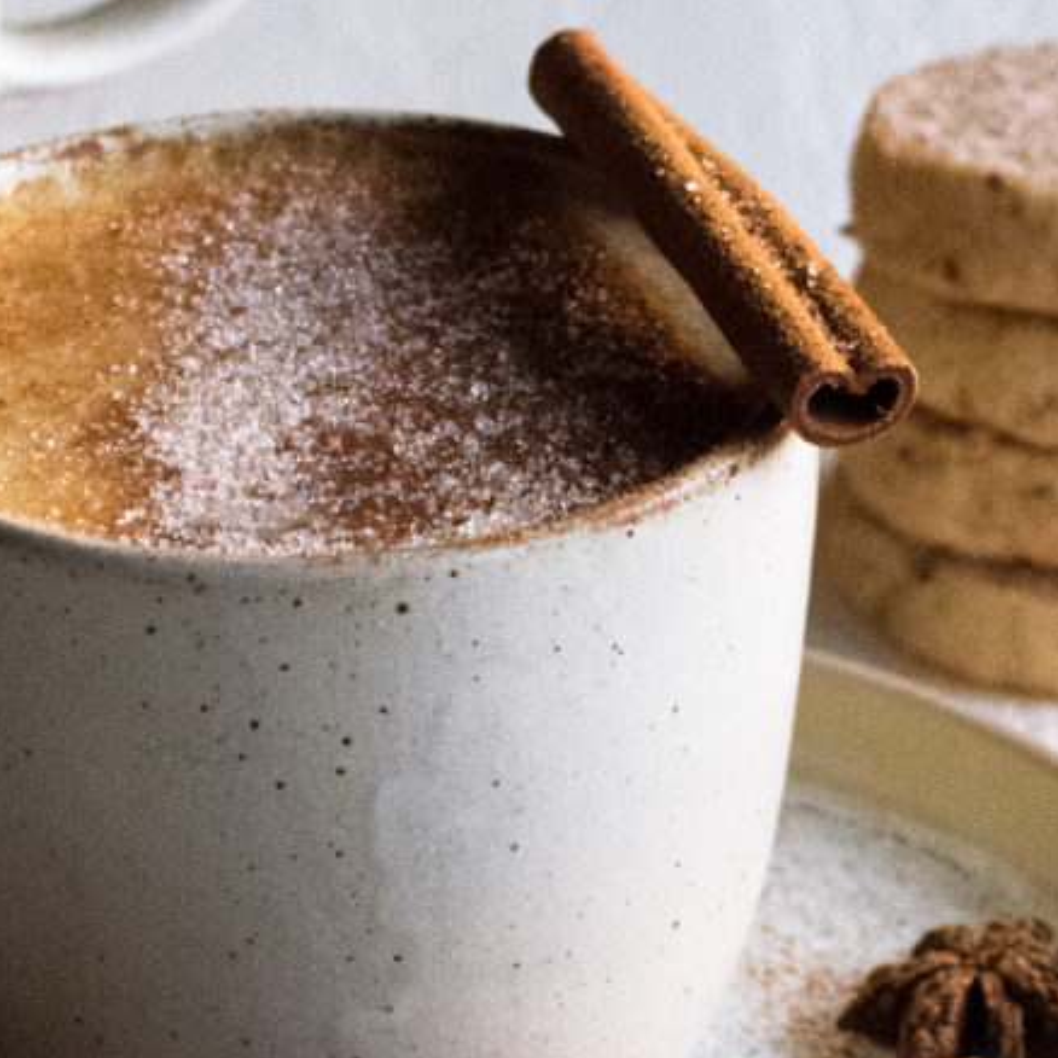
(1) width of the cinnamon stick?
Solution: 1.0 centimeters.
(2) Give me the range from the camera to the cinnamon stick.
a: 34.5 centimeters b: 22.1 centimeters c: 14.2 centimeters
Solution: a: 34.5 centimeters
